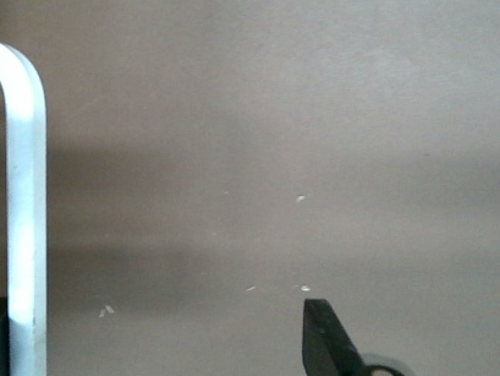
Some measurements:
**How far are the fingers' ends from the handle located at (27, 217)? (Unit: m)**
0.067

